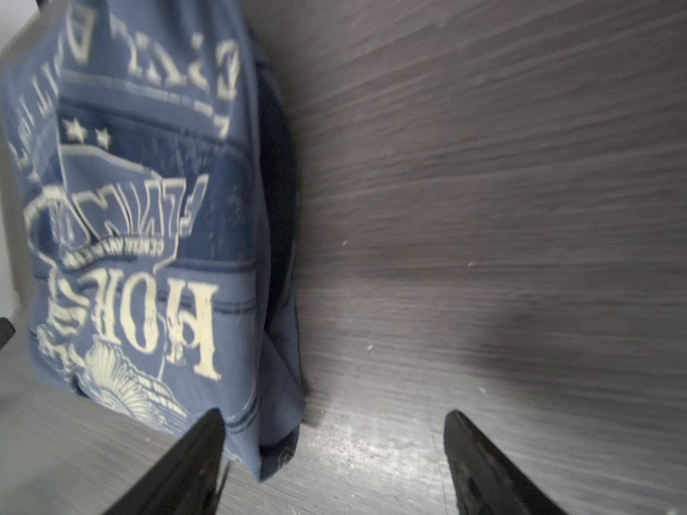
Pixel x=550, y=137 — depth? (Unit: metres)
0.096 m

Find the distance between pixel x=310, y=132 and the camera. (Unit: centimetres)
14.2 cm

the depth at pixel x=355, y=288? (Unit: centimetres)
13.6 cm

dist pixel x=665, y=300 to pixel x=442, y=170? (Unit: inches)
3.0 in

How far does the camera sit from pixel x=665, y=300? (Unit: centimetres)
8.5 cm

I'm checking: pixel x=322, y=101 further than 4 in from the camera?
yes

